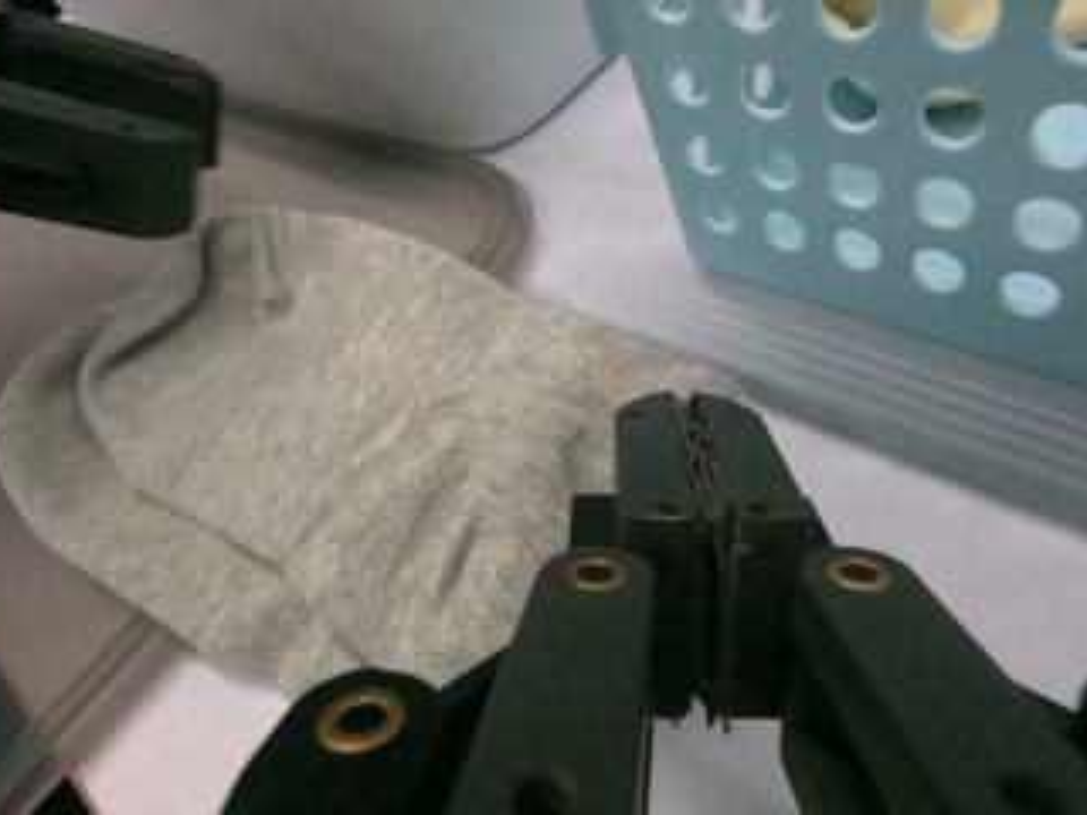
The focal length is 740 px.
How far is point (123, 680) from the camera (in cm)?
14.7
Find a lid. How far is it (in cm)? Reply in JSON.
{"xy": [5, 276], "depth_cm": 26.2}
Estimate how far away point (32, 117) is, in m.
0.135
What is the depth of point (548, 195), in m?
0.208
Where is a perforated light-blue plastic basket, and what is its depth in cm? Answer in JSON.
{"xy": [1051, 202], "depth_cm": 10.4}
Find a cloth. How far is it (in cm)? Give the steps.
Pixel: (300, 443)
Edge pixels: (246, 669), (428, 249)
Apparent span = √((428 − 246)² + (669 − 249)²) = 458 px
Actual span ≈ 9.9 cm
Distance = focal length × actual span / apparent span = 740 × 9.9 / 458 = 16.0 cm
